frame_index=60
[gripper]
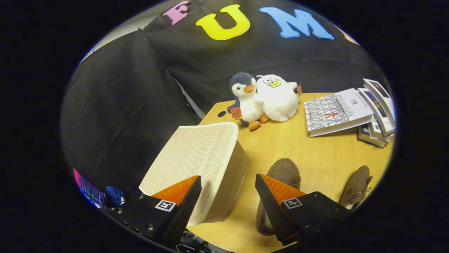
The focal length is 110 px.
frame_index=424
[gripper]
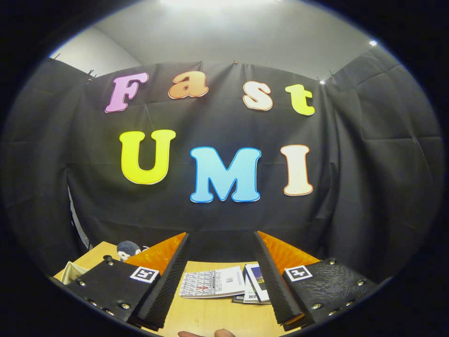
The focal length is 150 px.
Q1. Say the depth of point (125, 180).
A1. 712 mm.

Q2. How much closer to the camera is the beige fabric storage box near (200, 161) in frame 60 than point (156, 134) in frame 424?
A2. 546 mm.

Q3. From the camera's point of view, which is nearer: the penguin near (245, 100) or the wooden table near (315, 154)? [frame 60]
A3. The wooden table.

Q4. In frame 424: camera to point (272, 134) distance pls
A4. 752 mm.

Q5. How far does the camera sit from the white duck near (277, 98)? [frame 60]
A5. 332 mm.

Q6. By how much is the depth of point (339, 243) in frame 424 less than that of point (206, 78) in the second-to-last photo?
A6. 273 mm.

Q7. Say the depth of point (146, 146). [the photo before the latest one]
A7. 740 mm.

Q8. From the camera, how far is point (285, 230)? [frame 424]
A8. 685 mm.

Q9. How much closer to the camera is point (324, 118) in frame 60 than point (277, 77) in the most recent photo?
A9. 549 mm.

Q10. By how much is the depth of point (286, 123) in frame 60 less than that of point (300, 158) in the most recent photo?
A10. 334 mm.

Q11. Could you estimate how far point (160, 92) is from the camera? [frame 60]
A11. 774 mm.

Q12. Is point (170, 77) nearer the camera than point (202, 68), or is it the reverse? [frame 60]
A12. Point (202, 68).

